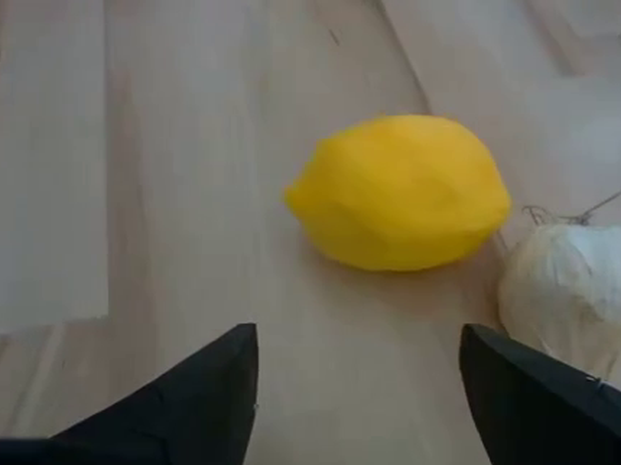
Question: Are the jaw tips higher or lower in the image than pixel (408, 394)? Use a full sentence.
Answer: The jaw tips are higher in the image.

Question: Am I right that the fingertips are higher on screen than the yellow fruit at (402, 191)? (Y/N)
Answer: N.

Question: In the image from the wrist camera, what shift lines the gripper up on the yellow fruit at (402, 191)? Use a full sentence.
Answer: The alignment correction needed for the yellow fruit at (402, 191) in the end effector's frame is 0.5 in right and 1.1 in up.

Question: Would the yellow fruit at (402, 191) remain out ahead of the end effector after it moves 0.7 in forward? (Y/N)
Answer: Y

